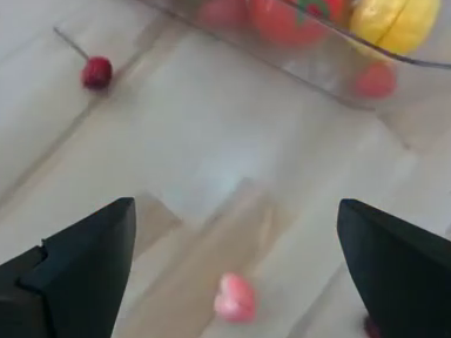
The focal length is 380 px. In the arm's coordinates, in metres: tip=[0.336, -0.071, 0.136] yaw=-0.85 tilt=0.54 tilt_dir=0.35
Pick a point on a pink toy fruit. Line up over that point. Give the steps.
Pink toy fruit: pixel (236, 296)
Going straight down, the gripper lands at: (176, 209)
Error right in the picture ≈ 0.034 m
Error up in the picture ≈ -0.050 m
Picture right, in the arm's axes = (cos(yaw), sin(yaw)) = (cos(-0.85), sin(-0.85)) = (0.660, -0.751)
Picture up, in the arm's axes = (-sin(yaw), cos(yaw)) = (0.751, 0.660)
Move = error right · picture right + error up · picture up = 0.034 · (0.660, -0.751) + (-0.050) · (0.751, 0.660) = (-0.015, -0.059) m
Goal = tip + move = (0.336, -0.071) + (-0.015, -0.059) = (0.321, -0.130) m
Distance to move = √((-0.015)² + (-0.059)²) = 0.061 m
Lined up before the move (within 0.02 m)? 0.061 ≥ 0.02, so no
